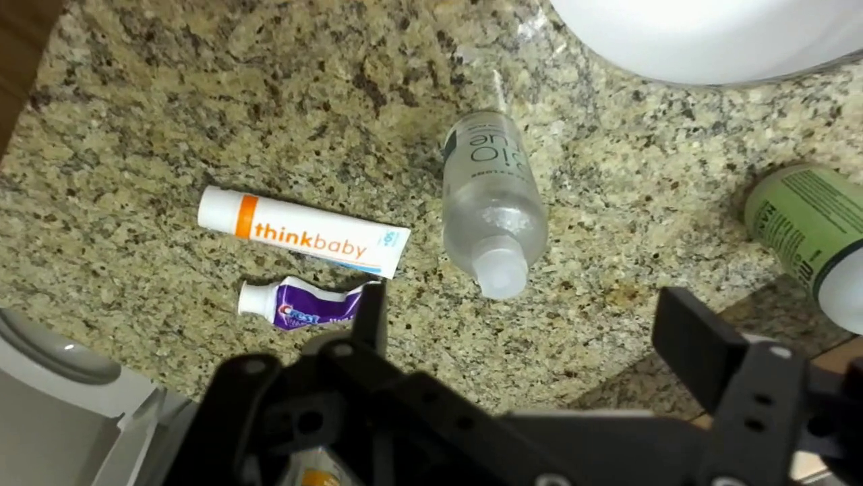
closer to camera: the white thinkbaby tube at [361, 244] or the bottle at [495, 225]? bottle
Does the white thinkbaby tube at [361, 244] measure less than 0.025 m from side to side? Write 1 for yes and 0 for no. 0
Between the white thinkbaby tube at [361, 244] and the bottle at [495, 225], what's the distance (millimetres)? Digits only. 177
